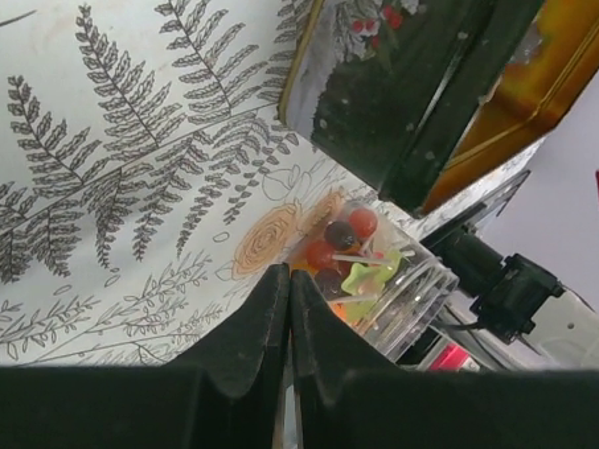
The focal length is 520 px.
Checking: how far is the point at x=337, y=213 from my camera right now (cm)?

26.6 cm

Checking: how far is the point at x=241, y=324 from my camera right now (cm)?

9.9 cm

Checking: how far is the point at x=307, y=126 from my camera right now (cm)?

16.0 cm

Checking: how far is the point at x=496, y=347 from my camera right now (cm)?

84.8 cm

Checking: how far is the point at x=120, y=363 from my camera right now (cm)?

19.4 cm

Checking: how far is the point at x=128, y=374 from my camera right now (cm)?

3.3 cm

